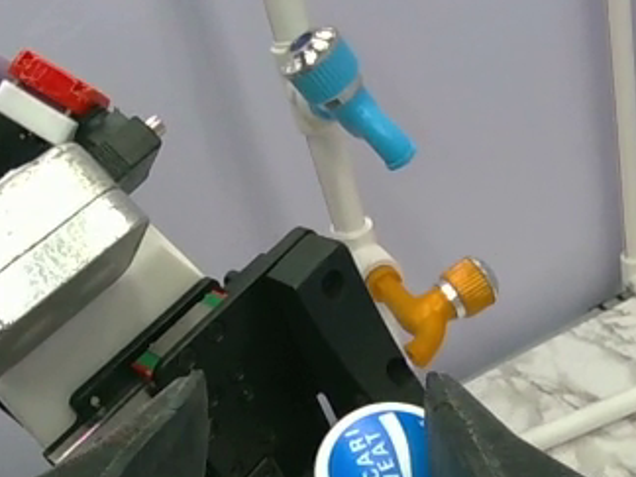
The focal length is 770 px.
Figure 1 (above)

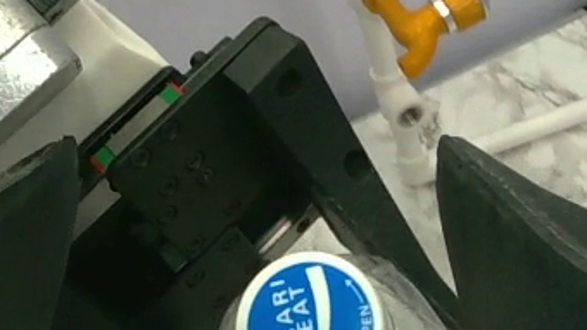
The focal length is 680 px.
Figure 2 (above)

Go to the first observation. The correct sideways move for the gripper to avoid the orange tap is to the left.
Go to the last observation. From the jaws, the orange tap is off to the right as seen in the photo.
